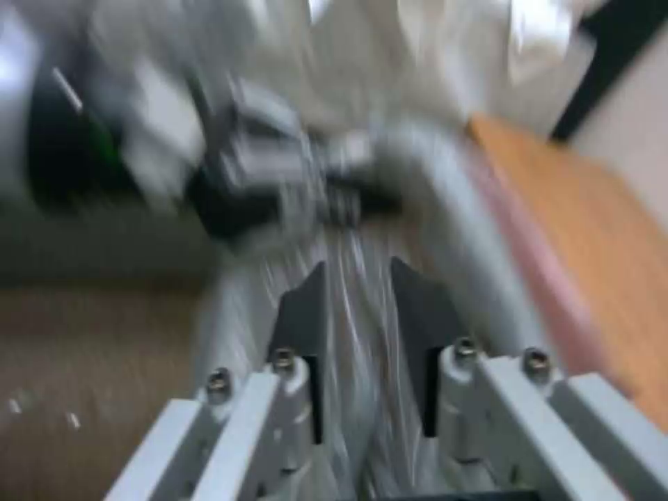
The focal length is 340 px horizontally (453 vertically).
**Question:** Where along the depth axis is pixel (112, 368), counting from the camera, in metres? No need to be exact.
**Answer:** Depth: 0.53 metres.

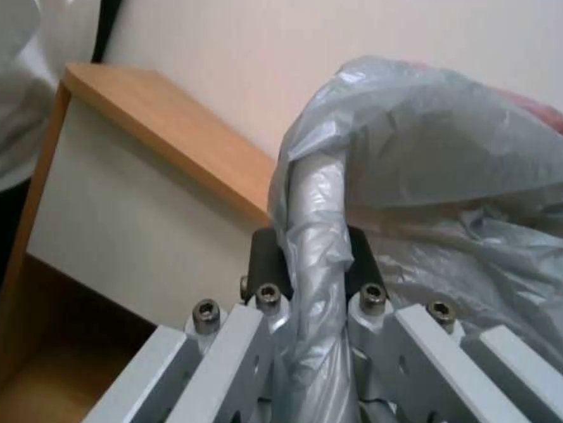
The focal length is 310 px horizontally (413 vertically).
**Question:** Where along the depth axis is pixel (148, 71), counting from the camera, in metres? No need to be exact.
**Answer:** Depth: 0.53 metres.

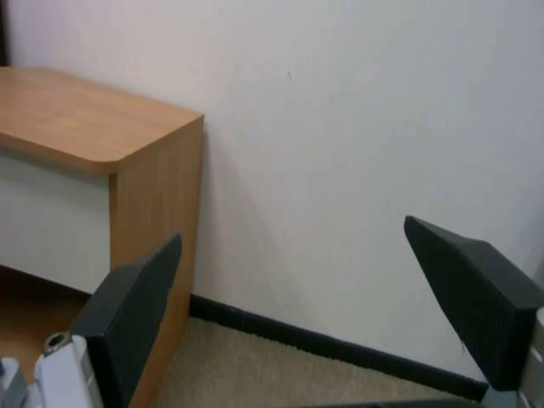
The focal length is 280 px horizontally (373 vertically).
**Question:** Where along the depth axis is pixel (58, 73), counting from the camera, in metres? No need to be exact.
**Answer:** Depth: 0.62 metres.

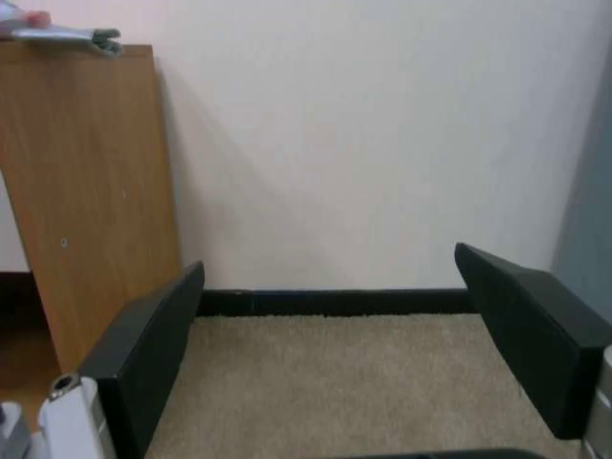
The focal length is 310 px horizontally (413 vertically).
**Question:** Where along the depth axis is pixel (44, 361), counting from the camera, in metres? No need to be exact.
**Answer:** Depth: 0.51 metres.

